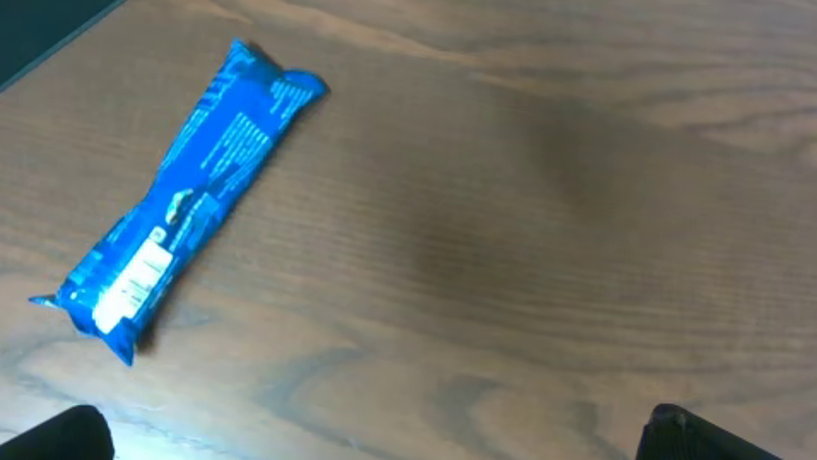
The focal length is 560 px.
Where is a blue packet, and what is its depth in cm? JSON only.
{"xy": [176, 199], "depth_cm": 27.4}
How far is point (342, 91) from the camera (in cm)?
33.9
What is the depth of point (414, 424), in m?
0.299
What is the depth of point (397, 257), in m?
0.319
